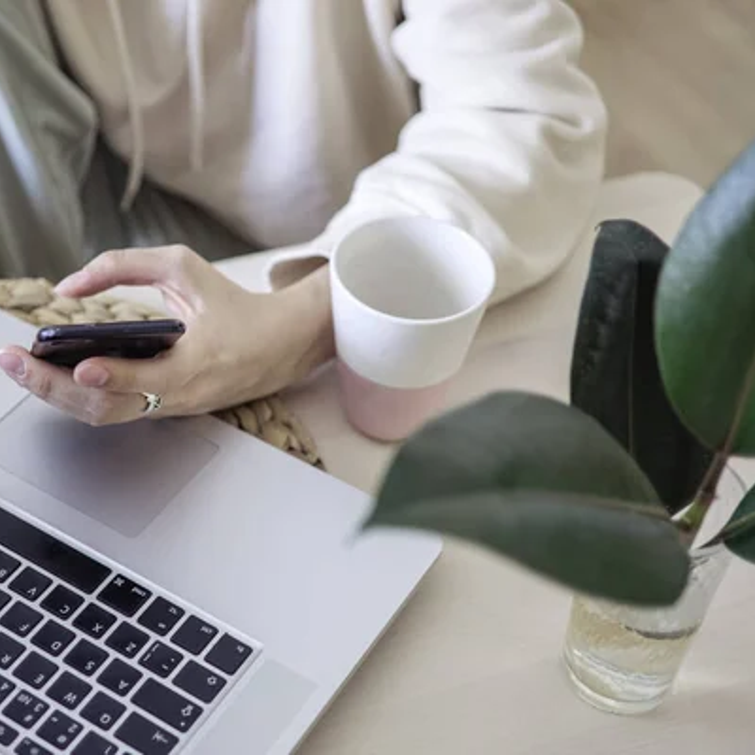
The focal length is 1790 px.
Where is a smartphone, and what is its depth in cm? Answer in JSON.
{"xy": [106, 340], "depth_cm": 87.9}
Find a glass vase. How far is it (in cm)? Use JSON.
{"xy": [646, 635], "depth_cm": 81.8}
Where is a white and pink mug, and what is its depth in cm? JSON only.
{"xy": [404, 319], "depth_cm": 90.6}
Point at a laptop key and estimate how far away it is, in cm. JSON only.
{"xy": [29, 542], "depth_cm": 88.8}
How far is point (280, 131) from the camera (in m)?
1.210
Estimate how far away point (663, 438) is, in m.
0.787
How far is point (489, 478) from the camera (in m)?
0.603
